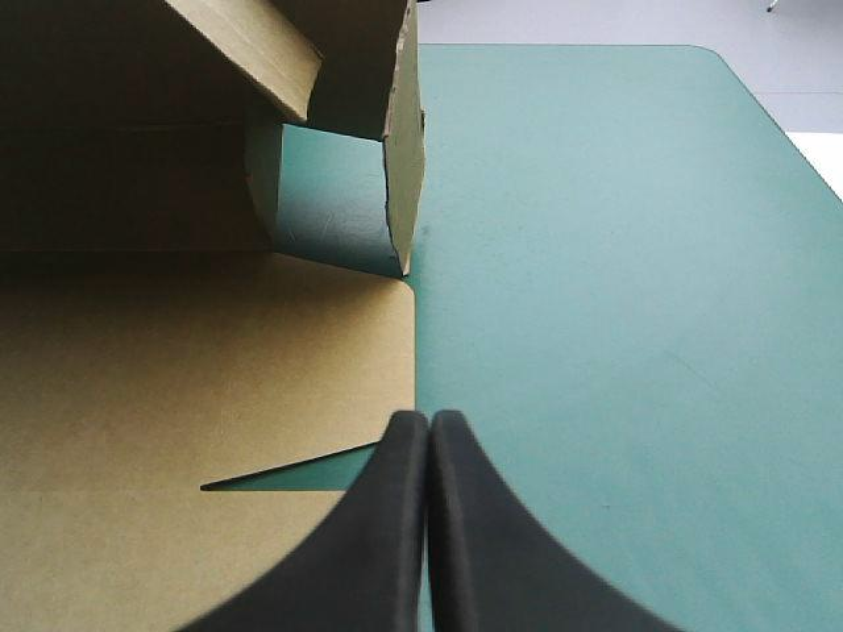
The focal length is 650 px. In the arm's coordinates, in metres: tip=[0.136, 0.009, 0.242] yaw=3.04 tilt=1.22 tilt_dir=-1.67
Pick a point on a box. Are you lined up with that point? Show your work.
Box: at (158, 395)
Spot straight below the gripper: below the picture
Offset right in the picture ≈ -0.136 m
Offset up in the picture ≈ 0.145 m
Picture right, in the arm's axes = (cos(yaw), sin(yaw)) = (cos(3.04), sin(3.04)) = (-0.995, 0.101)
Picture up, in the arm's axes = (-sin(yaw), cos(yaw)) = (-0.101, -0.995)
Move = offset right × picture right + offset up × picture up = -0.136 × (-0.995, 0.101) + 0.145 × (-0.101, -0.995) = (0.121, -0.158) m
Target = tip + move = (0.136, 0.009) + (0.121, -0.158) = (0.257, -0.149) m
Distance to move = √(0.121² + (-0.158)²) = 0.199 m
Lined up (within 0.02 m)? 0.199 ≥ 0.02, so no
